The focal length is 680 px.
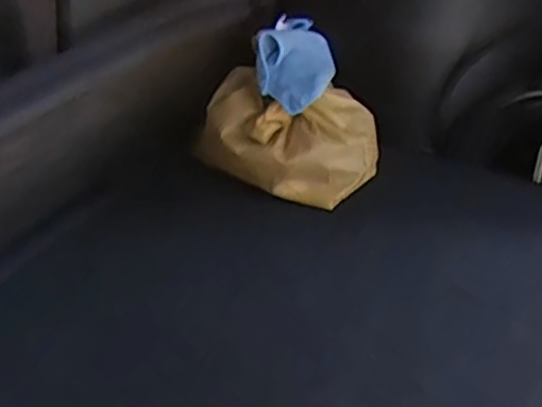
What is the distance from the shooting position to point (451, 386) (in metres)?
0.695

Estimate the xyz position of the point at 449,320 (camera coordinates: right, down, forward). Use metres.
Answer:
(0.199, 0.131, 0.757)

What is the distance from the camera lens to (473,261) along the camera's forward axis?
81.7 centimetres

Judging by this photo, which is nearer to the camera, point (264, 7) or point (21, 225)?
point (21, 225)

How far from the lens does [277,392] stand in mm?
704

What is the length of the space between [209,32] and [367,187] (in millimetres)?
317

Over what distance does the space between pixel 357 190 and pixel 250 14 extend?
306 millimetres

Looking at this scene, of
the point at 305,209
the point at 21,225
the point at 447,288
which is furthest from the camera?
the point at 305,209

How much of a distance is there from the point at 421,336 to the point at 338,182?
265 millimetres

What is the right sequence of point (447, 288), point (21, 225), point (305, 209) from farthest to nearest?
point (305, 209) > point (21, 225) > point (447, 288)

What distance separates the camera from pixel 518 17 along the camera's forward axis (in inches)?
36.43

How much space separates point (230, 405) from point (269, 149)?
0.373m

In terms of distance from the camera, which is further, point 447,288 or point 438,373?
point 447,288

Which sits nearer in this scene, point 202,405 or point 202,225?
point 202,405

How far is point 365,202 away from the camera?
3.192 feet

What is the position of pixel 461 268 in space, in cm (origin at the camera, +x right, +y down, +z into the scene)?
(23.0, 7.8, 81.6)

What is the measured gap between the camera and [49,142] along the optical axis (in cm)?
85.4

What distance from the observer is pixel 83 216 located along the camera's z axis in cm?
93.9

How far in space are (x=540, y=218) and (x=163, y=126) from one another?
1.734ft

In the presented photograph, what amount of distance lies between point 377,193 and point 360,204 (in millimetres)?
31

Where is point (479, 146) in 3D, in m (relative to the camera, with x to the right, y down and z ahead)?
(0.315, -0.087, 1.023)

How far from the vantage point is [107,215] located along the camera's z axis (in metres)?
0.954

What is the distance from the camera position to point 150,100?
3.089 ft
